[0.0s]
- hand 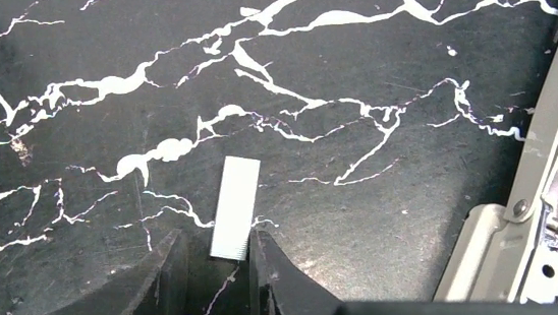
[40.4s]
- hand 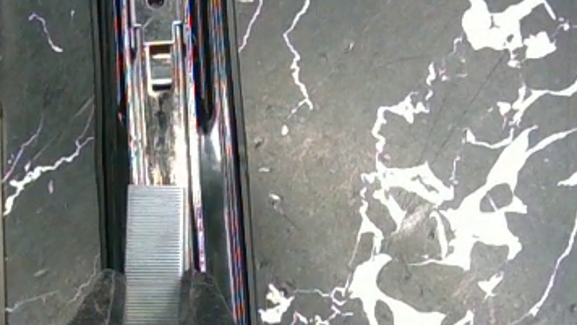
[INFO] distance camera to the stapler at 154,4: 0.164 m
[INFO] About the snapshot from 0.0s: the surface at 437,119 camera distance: 0.176 m
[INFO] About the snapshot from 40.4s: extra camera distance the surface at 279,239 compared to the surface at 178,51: 0.025 m
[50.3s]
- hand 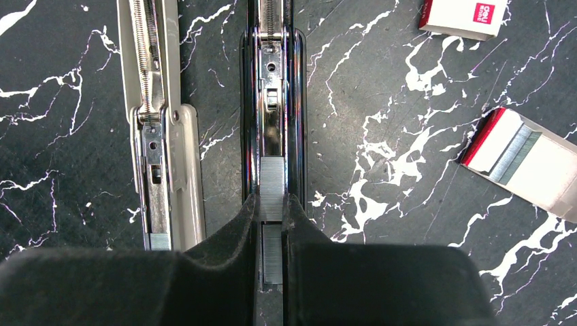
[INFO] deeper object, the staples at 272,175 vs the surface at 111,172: The surface at 111,172
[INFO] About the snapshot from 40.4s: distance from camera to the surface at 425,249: 0.190 m
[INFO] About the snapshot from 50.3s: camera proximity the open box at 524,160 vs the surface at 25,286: The surface at 25,286
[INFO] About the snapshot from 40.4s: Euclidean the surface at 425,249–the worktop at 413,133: 0.031 m
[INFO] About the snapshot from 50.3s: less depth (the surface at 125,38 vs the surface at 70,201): The surface at 125,38
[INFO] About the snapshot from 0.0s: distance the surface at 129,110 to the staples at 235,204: 0.054 m
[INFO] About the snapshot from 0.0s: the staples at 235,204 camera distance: 0.157 m
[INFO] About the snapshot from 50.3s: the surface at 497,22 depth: 0.155 m
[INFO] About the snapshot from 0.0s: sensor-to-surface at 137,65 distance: 0.171 m
